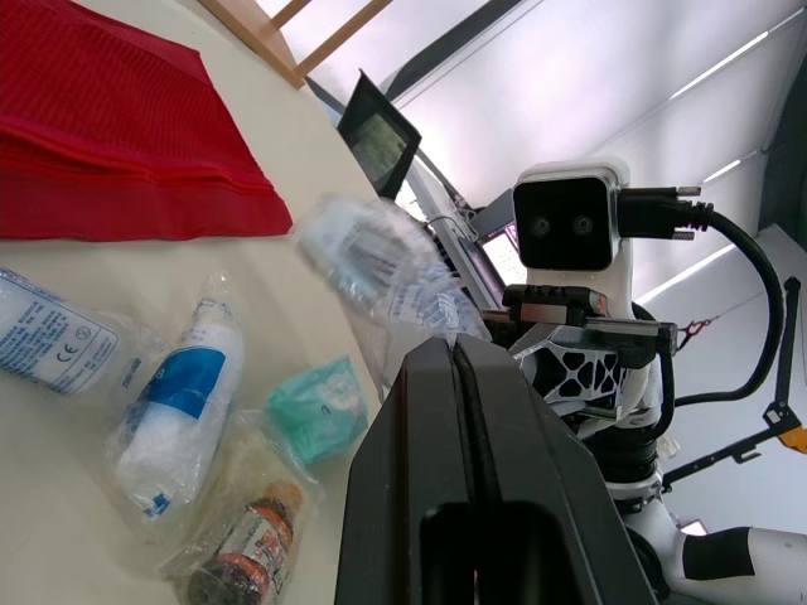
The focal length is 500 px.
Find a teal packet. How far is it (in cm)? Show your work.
Position in the image: (318, 409)
Endpoints: (303, 372), (333, 456)
Apparent size = √((333 - 303)² + (456 - 372)²) = 89 px
Actual size ≈ 4.6 cm
Depth = focal length × actual size / apparent size = 500 × 4.6 / 89 = 25.8 cm
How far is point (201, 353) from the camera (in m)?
0.204
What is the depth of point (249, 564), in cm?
17.4
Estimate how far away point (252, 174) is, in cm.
38.2
